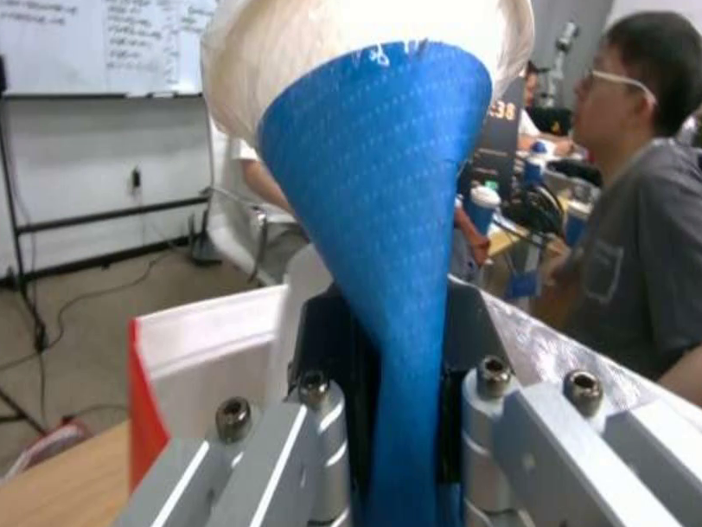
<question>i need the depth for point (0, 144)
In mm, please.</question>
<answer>Around 1838 mm</answer>
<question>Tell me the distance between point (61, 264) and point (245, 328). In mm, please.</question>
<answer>Around 2497 mm</answer>
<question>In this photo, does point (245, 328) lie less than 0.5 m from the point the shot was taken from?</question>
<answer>Yes</answer>
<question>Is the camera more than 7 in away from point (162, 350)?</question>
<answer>Yes</answer>
